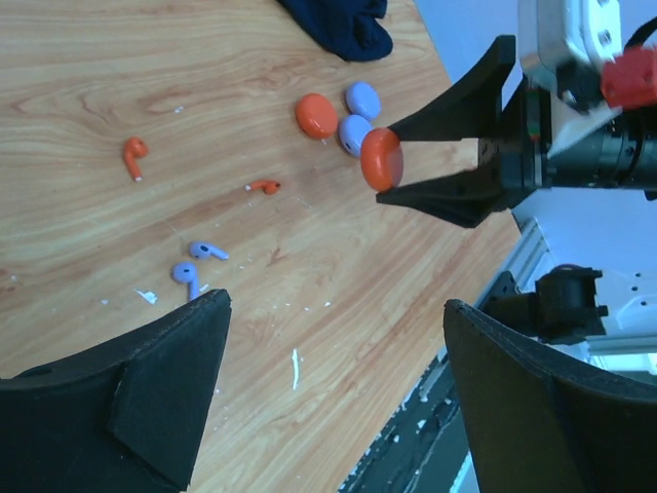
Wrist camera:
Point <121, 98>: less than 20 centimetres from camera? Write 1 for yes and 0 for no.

0

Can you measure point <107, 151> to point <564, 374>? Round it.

Close to 31 centimetres.

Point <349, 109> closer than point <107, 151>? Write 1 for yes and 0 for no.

0

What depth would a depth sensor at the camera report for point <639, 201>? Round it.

Looks like 68 centimetres.

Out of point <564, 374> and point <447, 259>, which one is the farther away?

Point <447, 259> is deeper.

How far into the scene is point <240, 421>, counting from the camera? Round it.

Estimated at 31 centimetres.

